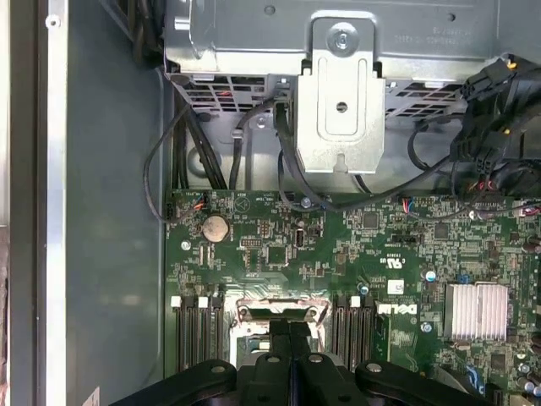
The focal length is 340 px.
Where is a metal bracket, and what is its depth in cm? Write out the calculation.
Location: (341, 92)
Opposite edges: (340, 19), (340, 171)
Apparent span = 171 - 19 = 152 px
Real span ≈ 8.4 cm
Distance from the camera = focal length * real span / apparent span = 340 * 8.4 / 152 = 18.8 cm
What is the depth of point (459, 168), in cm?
28.1
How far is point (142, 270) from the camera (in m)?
0.23
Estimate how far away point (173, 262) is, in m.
0.27
